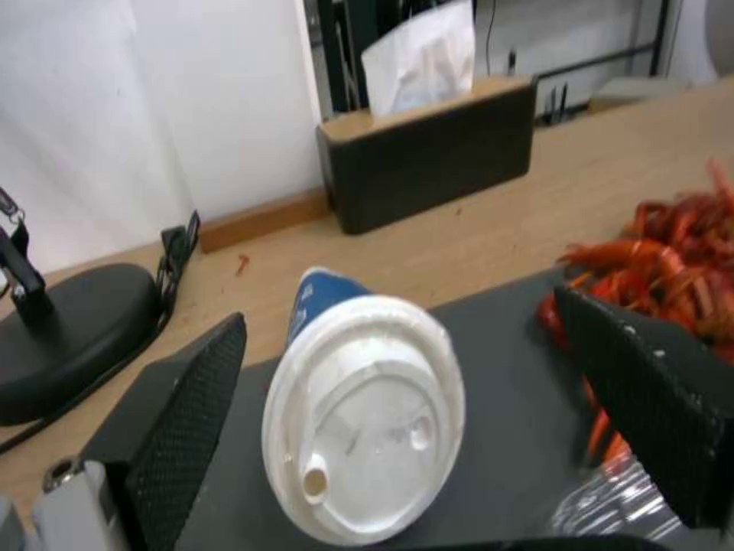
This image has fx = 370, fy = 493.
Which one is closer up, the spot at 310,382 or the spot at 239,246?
the spot at 310,382
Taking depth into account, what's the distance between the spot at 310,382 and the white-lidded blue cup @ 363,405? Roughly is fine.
2 cm
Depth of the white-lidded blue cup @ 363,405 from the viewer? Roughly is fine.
14 cm
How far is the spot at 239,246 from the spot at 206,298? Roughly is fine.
8 cm
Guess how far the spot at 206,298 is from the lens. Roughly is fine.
36 cm
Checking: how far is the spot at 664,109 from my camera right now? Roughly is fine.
50 cm
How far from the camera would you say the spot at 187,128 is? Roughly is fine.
39 cm
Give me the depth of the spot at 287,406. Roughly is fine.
14 cm
